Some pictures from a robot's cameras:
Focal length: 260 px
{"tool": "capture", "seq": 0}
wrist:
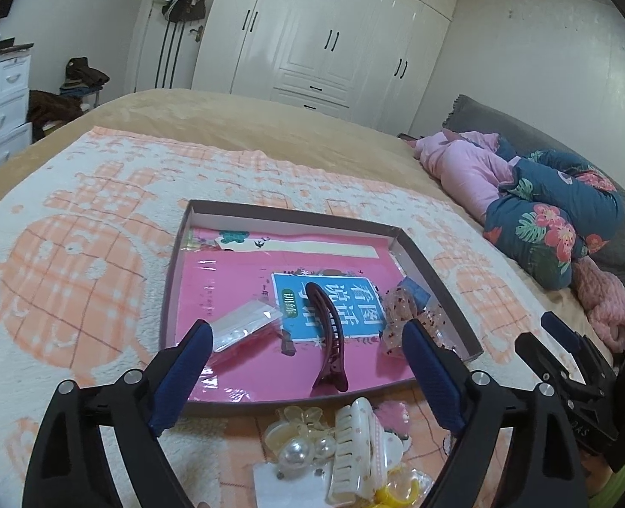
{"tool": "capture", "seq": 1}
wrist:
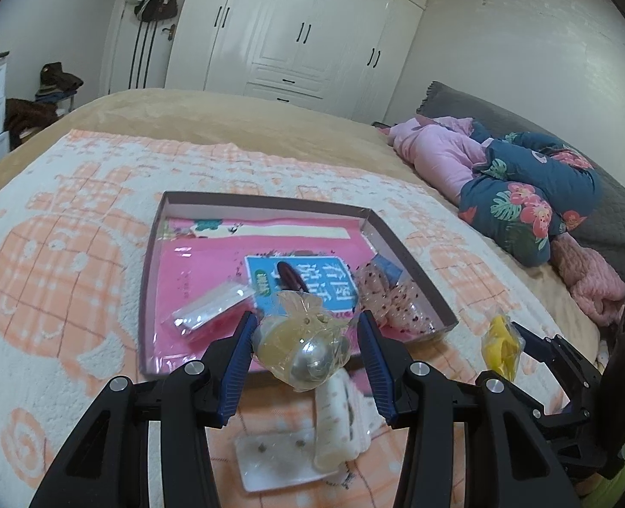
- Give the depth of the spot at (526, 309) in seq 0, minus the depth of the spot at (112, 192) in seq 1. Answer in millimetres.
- 111 mm
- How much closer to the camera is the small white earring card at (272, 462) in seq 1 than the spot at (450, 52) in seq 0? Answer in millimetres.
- 1769 mm
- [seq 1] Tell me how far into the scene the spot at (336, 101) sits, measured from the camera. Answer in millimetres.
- 2426 mm
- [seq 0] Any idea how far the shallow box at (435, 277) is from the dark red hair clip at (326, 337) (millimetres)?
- 188 mm
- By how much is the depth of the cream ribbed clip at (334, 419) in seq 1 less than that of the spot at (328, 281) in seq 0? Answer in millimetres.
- 156 mm
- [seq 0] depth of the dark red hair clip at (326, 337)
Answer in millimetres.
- 209 mm
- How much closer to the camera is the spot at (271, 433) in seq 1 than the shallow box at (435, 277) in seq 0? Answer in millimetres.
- 166 mm
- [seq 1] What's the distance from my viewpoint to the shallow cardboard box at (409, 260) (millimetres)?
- 333 mm
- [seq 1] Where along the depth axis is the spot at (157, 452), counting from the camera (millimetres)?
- 110 mm
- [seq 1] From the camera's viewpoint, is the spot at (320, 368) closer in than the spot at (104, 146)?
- yes
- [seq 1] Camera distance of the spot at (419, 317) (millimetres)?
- 252 mm
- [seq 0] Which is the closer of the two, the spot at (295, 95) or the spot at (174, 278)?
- the spot at (174, 278)
